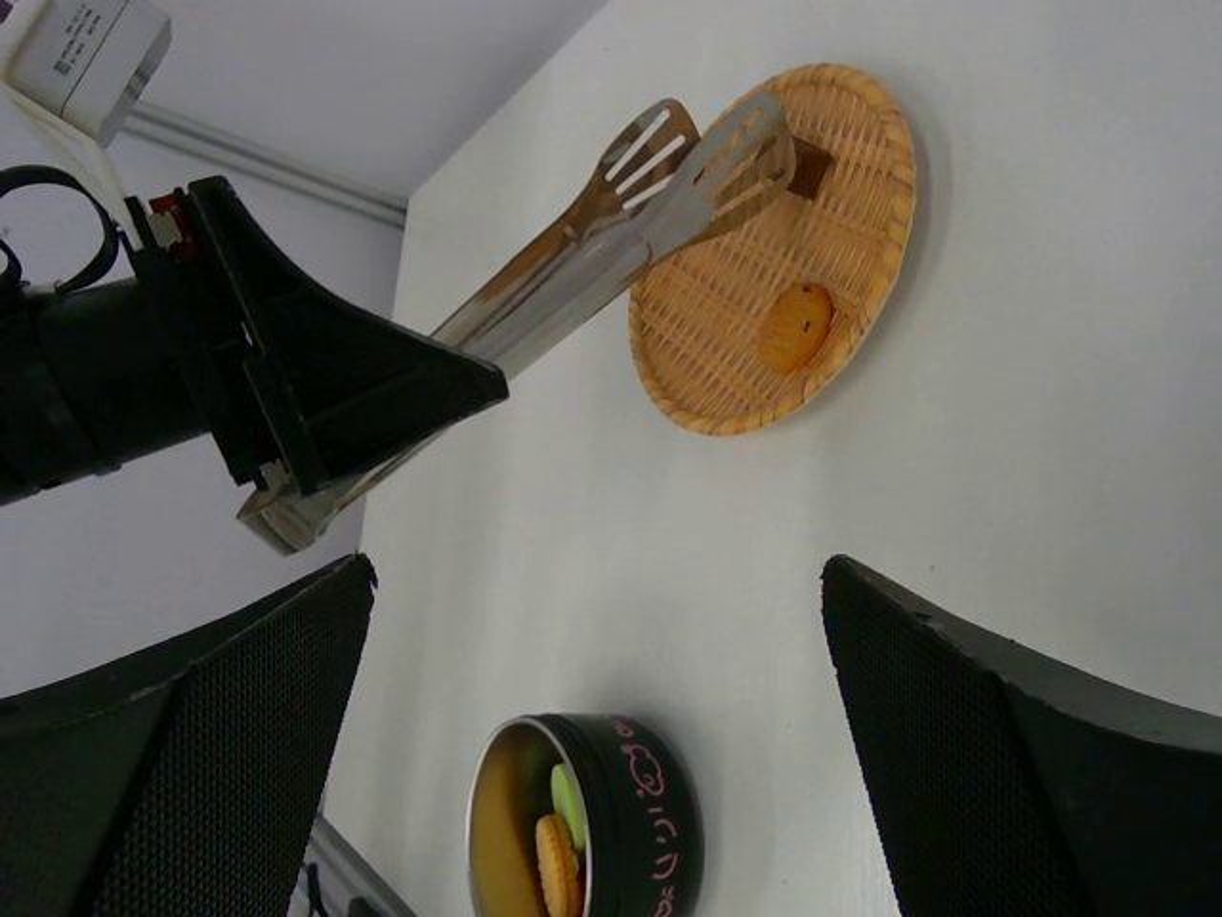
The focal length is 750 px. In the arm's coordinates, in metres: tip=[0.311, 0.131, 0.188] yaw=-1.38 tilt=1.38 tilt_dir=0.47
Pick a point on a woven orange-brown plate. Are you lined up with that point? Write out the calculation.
Woven orange-brown plate: pixel (701, 304)
Going straight down, the gripper lands at: (1025, 638)
Error right in the picture ≈ -0.126 m
Error up in the picture ≈ 0.186 m
Picture right, in the arm's axes = (cos(yaw), sin(yaw)) = (cos(-1.38), sin(-1.38)) = (0.190, -0.982)
Picture up, in the arm's axes = (-sin(yaw), cos(yaw)) = (0.982, 0.190)
Move = error right × picture right + error up × picture up = -0.126 × (0.190, -0.982) + 0.186 × (0.982, 0.190) = (0.159, 0.159) m
Goal = tip + move = (0.311, 0.131) + (0.159, 0.159) = (0.470, 0.290) m
Distance to move = √(0.159² + 0.159²) = 0.225 m
Lined up (within 0.02 m)? 0.225 ≥ 0.02, so no
